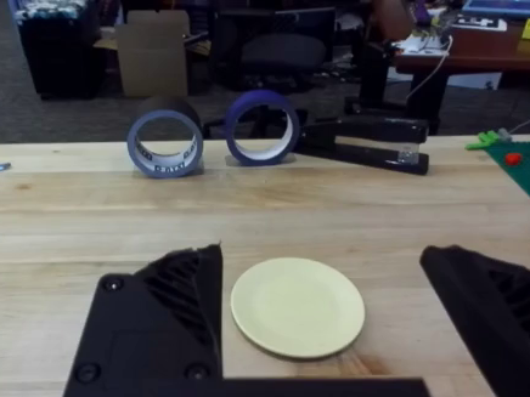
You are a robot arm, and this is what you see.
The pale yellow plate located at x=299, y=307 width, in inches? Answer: The pale yellow plate located at x=299, y=307: about 4.5 inches.
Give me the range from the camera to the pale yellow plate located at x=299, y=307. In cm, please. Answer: Depth: 38.8 centimetres.
